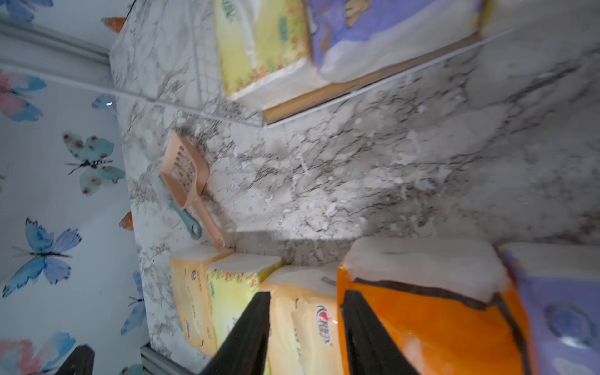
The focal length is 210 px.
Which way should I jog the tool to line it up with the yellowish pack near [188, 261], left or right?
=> left
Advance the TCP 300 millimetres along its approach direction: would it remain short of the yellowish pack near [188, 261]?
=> No.
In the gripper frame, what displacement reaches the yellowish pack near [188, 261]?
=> 152 millimetres to the left; 119 millimetres down; 144 millimetres forward.
